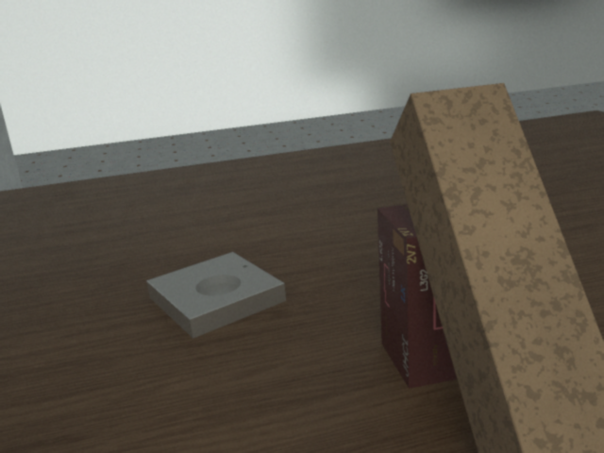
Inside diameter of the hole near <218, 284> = 35 millimetres
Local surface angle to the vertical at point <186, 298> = 90 deg
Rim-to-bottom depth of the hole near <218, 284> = 7 millimetres
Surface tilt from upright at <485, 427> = 0 deg
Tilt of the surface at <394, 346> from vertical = 0 deg
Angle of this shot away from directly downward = 69 deg
